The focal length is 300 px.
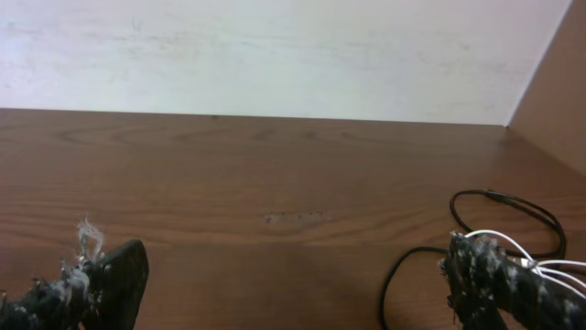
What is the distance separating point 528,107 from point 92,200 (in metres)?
0.801

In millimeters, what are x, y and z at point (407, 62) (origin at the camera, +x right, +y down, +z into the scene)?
(229, -196, 575)

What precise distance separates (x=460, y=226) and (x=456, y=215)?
0.057 ft

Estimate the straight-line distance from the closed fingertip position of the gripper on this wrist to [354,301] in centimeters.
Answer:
20.8

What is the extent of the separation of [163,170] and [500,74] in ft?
2.185

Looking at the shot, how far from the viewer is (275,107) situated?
60.3cm

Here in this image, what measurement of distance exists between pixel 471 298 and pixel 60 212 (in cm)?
40.9

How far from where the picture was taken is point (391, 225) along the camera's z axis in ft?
1.191

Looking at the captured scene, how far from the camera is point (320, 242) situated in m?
0.331

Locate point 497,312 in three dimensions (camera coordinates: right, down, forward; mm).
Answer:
(53, 38, 75)

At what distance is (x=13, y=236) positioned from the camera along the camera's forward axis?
307 millimetres

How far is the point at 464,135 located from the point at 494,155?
0.264ft

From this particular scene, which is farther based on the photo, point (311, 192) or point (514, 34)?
point (514, 34)

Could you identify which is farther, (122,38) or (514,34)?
(514,34)

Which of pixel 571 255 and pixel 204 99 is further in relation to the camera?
pixel 204 99

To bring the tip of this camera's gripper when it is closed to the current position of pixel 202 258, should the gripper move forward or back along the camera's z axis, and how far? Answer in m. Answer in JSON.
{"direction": "forward", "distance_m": 0.206}

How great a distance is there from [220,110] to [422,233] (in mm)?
429

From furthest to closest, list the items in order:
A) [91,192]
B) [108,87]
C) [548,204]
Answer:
[108,87] → [548,204] → [91,192]

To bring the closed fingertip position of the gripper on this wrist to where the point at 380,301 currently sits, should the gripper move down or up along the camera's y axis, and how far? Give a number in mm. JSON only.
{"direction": "down", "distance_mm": 92}

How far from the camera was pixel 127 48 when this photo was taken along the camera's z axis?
521 mm

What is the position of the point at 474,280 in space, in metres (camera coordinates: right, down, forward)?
(0.050, 0.032, 0.080)

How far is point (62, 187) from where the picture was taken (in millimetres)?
379

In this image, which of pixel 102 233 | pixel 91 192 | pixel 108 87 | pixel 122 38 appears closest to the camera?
pixel 102 233

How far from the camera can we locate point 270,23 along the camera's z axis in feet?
1.699

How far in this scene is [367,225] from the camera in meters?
0.358

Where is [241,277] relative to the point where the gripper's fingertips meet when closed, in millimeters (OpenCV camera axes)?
(-47, 75, 191)

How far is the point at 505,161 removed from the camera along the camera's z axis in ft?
1.708
